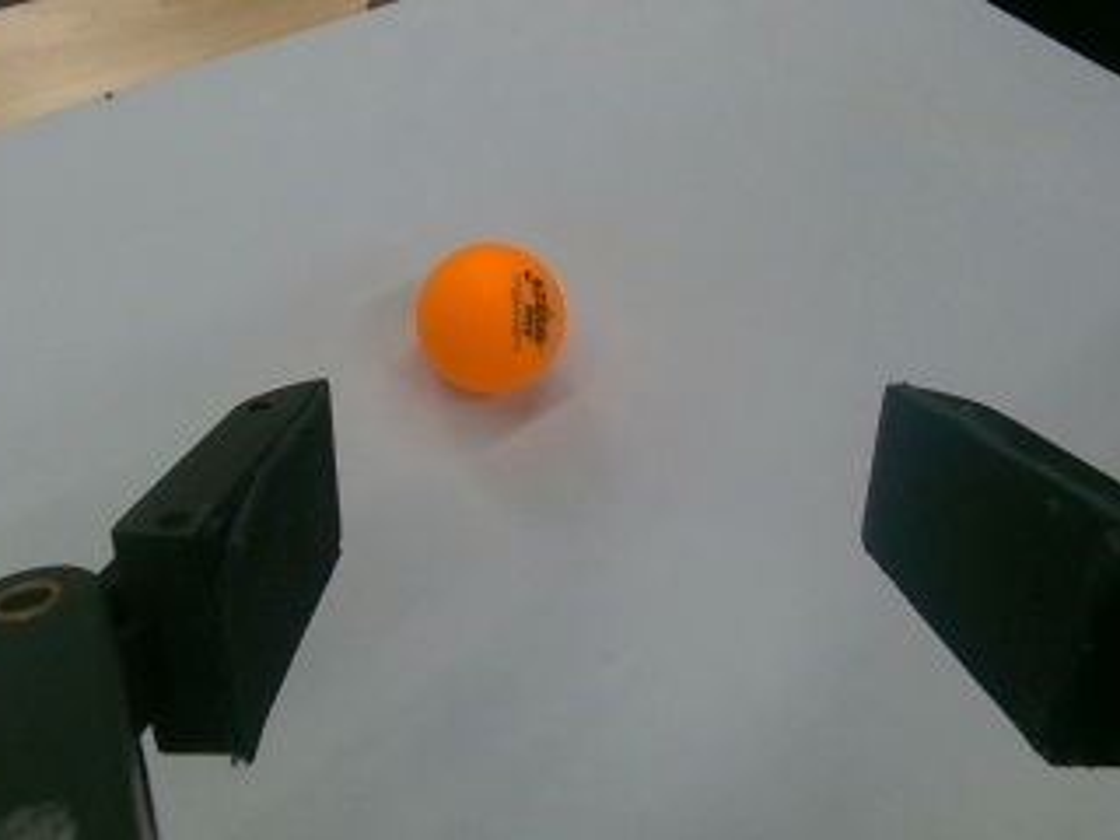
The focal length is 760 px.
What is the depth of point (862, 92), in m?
0.326
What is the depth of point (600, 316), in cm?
23.9
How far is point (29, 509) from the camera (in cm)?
18.3
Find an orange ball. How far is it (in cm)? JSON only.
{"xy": [491, 306], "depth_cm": 19.1}
